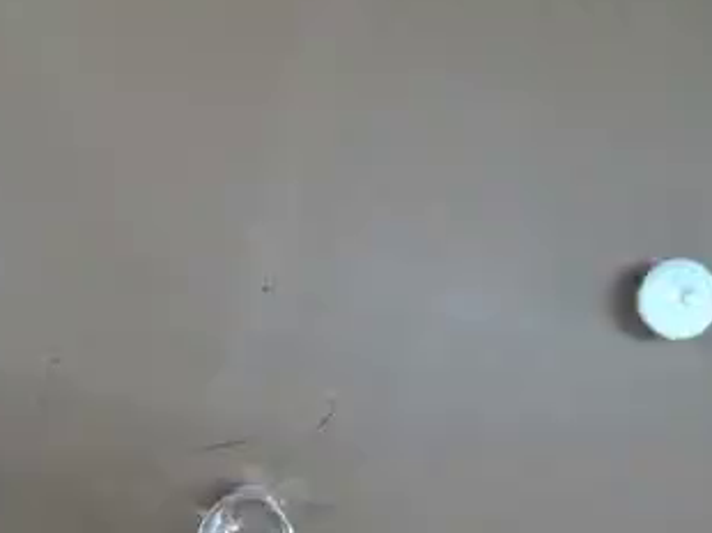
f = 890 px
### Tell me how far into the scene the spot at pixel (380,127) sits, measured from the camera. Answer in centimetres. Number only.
63.8

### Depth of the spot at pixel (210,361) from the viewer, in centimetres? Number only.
61.6

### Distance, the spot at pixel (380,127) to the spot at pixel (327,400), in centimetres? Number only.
19.4

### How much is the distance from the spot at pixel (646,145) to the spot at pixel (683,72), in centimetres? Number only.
5.6

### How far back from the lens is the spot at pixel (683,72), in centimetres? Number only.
64.8

